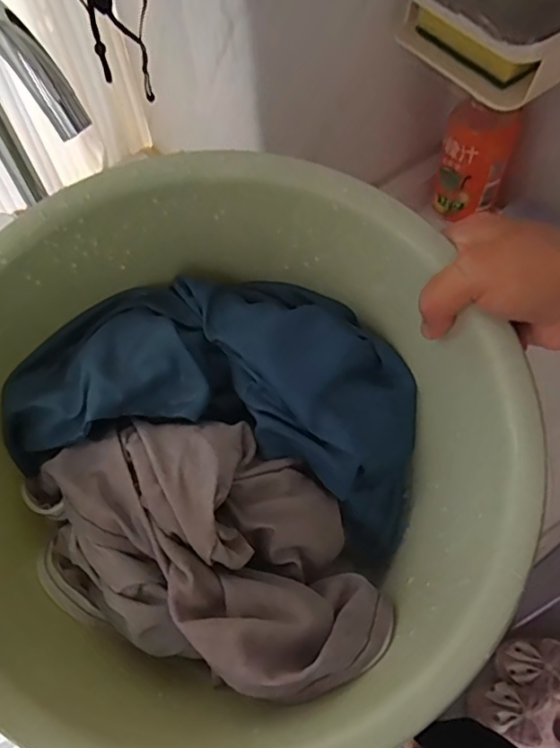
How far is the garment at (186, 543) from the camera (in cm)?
33.0
